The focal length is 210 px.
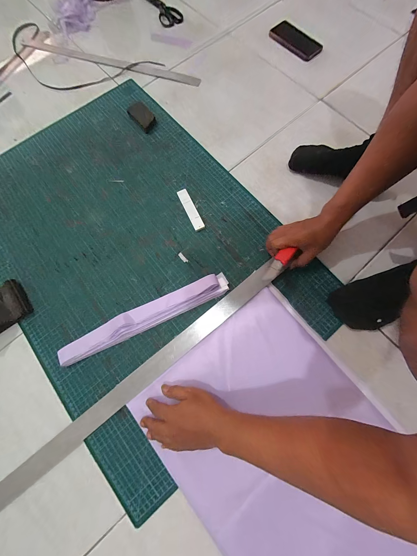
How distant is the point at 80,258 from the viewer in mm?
497

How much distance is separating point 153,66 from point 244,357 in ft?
2.864

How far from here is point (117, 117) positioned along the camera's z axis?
0.569 metres

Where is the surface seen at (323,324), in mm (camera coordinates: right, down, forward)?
(248, 96, 453)

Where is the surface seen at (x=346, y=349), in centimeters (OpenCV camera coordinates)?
(28.7, 14.4, 44.1)

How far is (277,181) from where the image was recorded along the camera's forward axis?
53.8 cm

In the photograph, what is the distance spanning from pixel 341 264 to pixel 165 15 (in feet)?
3.234

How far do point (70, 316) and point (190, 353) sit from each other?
274 millimetres

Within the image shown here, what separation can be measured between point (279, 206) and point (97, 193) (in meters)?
0.464

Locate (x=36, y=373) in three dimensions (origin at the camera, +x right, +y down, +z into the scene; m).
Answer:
(-0.355, 0.192, 0.455)

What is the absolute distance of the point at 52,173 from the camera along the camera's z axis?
53.8 centimetres

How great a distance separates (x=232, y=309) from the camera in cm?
45.5

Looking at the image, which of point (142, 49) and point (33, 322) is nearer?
point (33, 322)

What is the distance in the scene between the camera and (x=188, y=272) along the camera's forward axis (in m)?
0.480

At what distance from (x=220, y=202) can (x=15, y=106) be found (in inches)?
26.28

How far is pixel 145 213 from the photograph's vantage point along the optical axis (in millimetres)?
516

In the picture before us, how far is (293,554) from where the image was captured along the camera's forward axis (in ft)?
1.204

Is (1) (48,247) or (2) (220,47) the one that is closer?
(1) (48,247)

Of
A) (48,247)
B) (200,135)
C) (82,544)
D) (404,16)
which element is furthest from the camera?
(404,16)

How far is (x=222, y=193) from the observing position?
0.531 m

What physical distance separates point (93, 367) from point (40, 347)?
0.412 ft

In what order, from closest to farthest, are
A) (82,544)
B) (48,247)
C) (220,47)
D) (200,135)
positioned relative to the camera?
1. (82,544)
2. (48,247)
3. (200,135)
4. (220,47)

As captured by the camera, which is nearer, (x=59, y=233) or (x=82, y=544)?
(x=82, y=544)
